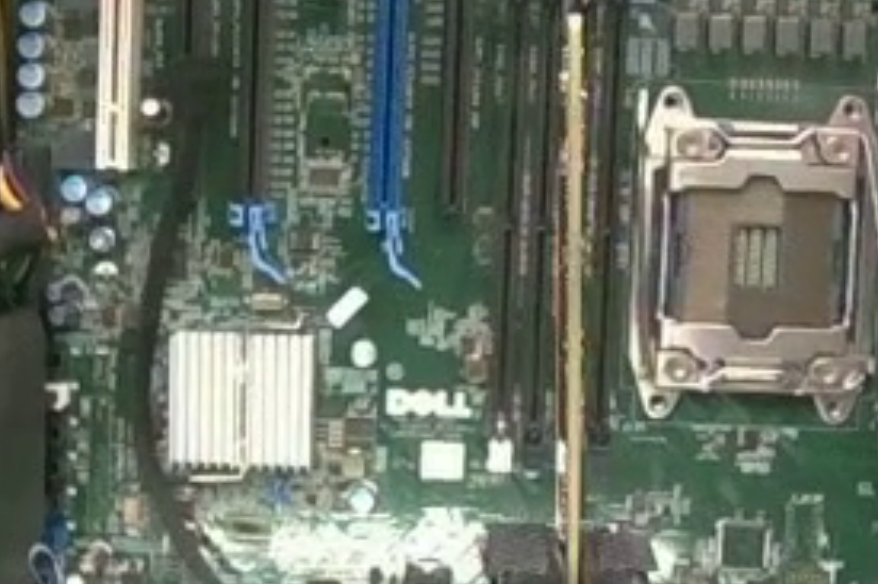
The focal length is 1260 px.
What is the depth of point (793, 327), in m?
0.39
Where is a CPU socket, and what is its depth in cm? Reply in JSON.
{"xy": [755, 301], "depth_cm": 39.1}
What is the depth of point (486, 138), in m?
0.39
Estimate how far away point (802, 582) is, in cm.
39.9
